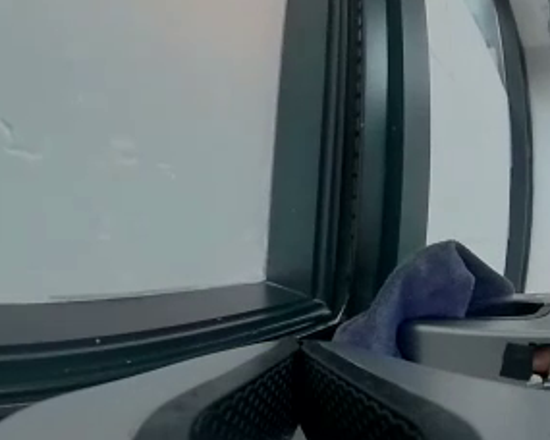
Operator: Roughly how far is the spot at (45, 68) from the spot at (209, 149) in the actual scene?
(a) 5 inches (b) 9 inches
Robot: a
Operator: Say the depth of the spot at (491, 68).
(a) 66 inches (b) 38 inches (c) 116 inches
Robot: b
Operator: Check whether the spot at (276, 18) lies at a greater depth than the spot at (45, 68).
(a) Yes (b) No
Robot: a
Operator: Compute the depth of the spot at (172, 379) in camera coordinates.
(a) 3 inches (b) 2 inches (c) 13 inches (d) 6 inches
Robot: a
Operator: How far is the spot at (263, 45) to the spot at (506, 55)?
(a) 79 inches (b) 155 inches
Robot: a
Operator: Of the spot at (506, 55) and the spot at (209, 149), which has the smaller depth?
(a) the spot at (506, 55) (b) the spot at (209, 149)
Robot: b
Operator: Camera distance of the spot at (263, 45)?
(a) 9 inches (b) 6 inches
Robot: a
